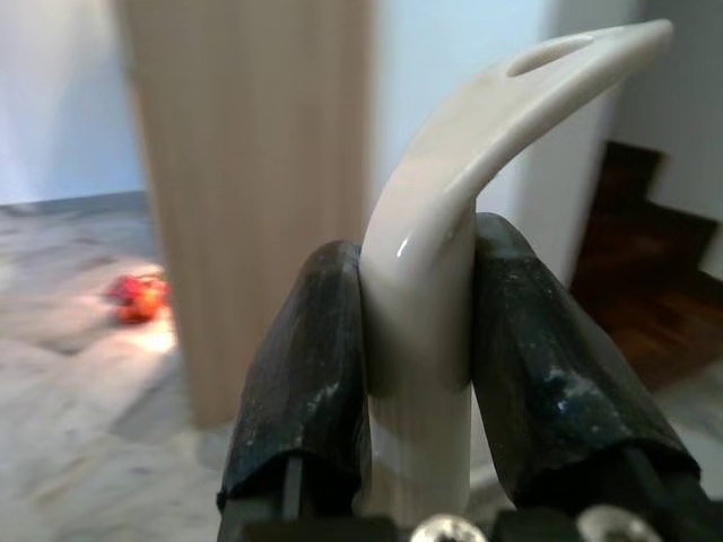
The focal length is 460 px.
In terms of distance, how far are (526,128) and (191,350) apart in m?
1.085

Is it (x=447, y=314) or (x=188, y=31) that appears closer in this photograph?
(x=447, y=314)

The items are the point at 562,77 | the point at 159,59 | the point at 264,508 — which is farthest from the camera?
the point at 159,59

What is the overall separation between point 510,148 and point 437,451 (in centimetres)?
5.8

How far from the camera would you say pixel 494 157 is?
0.215ft

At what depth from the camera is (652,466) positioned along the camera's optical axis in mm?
77

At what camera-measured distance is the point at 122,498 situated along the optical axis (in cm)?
95.8

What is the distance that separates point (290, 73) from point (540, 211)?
0.564m

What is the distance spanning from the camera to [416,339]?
2.98 inches

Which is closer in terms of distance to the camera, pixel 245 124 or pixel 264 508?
pixel 264 508

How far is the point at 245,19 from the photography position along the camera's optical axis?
0.864m

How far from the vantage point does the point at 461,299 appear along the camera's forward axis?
7.4 cm

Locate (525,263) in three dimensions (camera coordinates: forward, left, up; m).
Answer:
(0.068, -0.024, 0.000)

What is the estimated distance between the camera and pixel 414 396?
0.267 ft

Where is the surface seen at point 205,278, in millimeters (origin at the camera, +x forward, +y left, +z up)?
(994, 343, -27)

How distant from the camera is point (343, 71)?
992 mm

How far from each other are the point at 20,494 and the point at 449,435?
123.1cm

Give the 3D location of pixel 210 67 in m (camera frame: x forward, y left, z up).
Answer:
(0.875, 0.292, 0.382)

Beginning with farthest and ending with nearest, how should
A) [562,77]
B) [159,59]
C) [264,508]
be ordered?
[159,59], [264,508], [562,77]

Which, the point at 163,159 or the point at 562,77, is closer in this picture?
the point at 562,77

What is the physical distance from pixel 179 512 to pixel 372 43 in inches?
41.92

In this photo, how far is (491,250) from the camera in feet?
0.241

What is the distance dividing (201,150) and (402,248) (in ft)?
3.023
